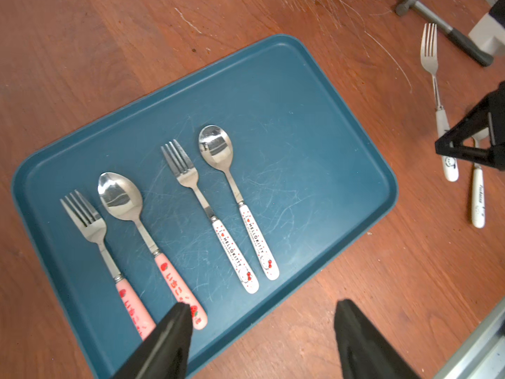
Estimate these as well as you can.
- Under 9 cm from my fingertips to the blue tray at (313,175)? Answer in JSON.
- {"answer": false}
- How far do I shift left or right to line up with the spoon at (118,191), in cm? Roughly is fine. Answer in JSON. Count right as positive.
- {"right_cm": -15}
